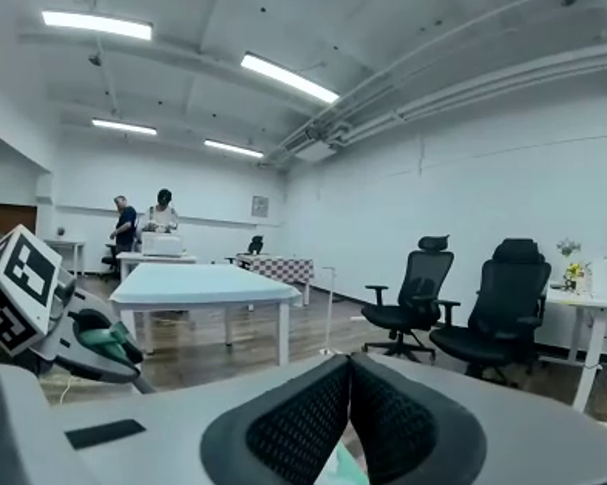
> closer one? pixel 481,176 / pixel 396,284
pixel 481,176
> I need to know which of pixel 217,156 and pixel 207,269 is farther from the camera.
pixel 217,156
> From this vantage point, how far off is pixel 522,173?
~169 centimeters
